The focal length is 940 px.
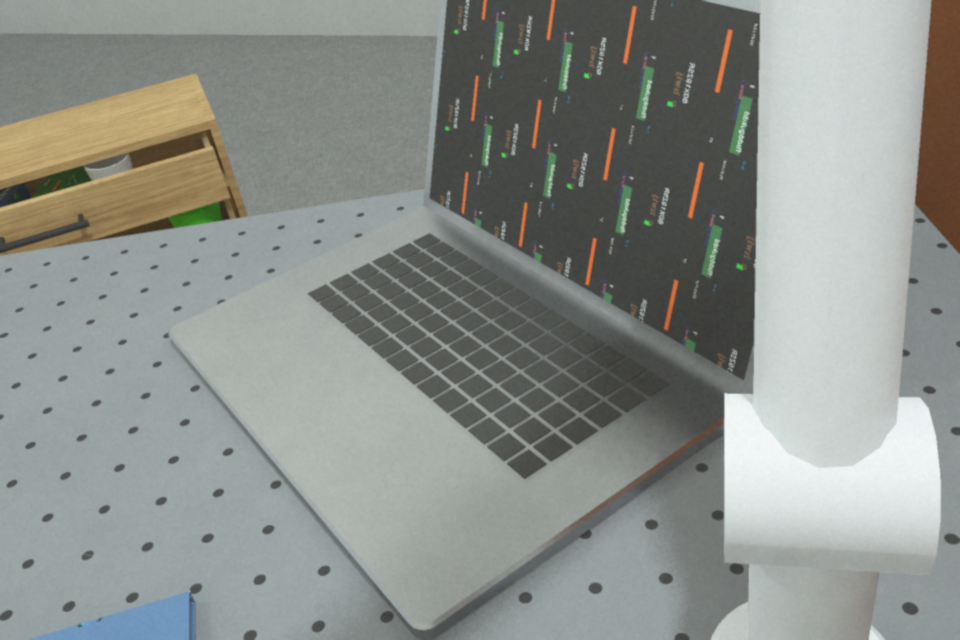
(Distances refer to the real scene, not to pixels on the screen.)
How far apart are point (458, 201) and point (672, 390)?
265 millimetres

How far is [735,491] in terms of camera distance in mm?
298

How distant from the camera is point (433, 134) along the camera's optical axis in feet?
2.481

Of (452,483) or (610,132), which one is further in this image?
(610,132)

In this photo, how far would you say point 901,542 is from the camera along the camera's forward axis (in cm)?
28.9

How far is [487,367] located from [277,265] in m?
0.249

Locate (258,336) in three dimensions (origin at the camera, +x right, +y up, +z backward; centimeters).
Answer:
(-15.7, -1.2, -66.7)

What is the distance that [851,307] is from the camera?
271 millimetres

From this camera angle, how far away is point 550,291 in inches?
25.93

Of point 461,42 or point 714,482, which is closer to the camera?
point 714,482

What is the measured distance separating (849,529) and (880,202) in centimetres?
10.2

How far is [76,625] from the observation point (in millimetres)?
483

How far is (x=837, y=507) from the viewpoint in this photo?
0.290 metres

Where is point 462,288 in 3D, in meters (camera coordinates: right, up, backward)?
(-0.013, 0.023, -0.676)

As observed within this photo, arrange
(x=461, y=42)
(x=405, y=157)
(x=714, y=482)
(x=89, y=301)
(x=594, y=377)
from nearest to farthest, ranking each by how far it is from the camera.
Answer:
(x=714, y=482) < (x=594, y=377) < (x=461, y=42) < (x=89, y=301) < (x=405, y=157)

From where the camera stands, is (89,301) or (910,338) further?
(89,301)

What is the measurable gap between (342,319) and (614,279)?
0.195 metres

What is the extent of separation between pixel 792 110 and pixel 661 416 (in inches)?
12.00

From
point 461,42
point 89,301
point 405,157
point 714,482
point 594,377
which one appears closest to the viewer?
point 714,482

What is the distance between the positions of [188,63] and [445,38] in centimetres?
275.0

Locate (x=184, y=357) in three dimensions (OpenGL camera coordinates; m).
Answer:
(-0.211, -0.027, -0.671)

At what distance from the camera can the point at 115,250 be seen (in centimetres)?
82.9

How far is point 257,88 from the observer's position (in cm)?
291.5
